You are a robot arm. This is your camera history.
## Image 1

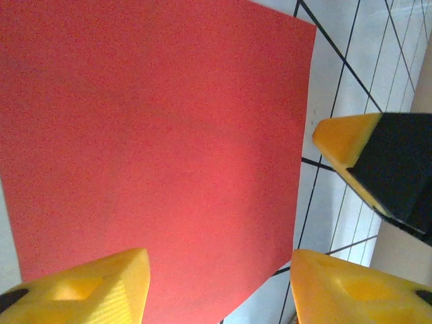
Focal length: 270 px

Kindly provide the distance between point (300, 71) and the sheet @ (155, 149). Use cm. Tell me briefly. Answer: That's roughly 13.1 cm.
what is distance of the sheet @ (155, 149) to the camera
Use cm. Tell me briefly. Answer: The depth is 11.7 cm.
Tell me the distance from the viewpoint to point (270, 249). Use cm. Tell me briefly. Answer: Roughly 21.3 cm.
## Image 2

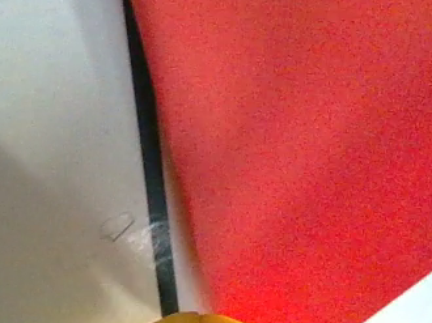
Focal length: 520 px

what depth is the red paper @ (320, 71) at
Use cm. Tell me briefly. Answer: That's 10.5 cm.
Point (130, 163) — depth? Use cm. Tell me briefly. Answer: Approximately 8.4 cm.
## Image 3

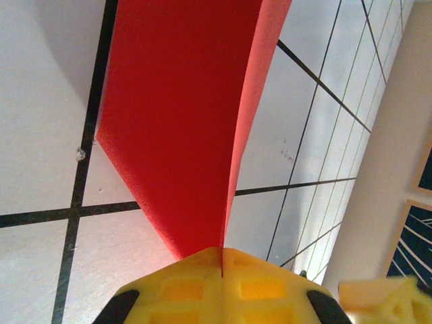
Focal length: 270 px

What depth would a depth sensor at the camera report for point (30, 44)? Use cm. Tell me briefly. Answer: About 7.0 cm.
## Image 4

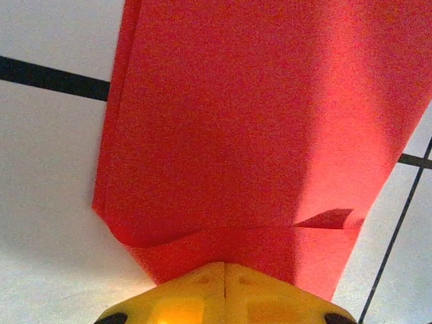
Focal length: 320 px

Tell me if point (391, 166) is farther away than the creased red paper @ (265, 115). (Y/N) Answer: Y
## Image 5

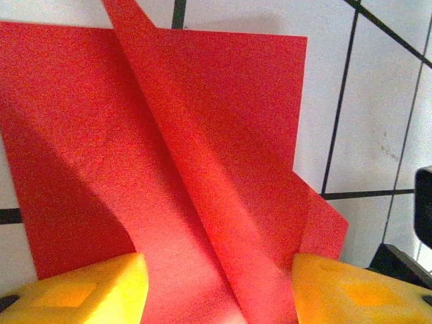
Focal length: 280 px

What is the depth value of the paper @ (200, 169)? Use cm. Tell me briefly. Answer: About 9.3 cm from the camera.
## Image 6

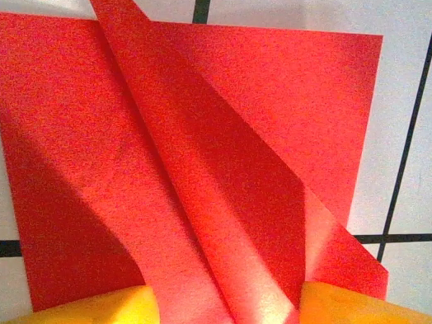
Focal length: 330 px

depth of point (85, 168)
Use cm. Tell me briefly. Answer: The depth is 7.6 cm.
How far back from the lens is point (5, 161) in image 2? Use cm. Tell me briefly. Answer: That's 7.1 cm.
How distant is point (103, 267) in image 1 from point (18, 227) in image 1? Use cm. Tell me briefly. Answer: About 3.4 cm, straight-line.
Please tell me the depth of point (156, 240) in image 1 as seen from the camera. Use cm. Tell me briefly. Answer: The camera is 12.7 cm from point (156, 240) in image 1.
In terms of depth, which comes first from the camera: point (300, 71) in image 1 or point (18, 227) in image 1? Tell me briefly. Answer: Looks like point (18, 227) in image 1.
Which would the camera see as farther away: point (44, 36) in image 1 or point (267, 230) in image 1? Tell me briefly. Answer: It's point (267, 230) in image 1.
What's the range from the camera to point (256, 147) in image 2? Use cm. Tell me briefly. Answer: Roughly 9.8 cm from the viewpoint.
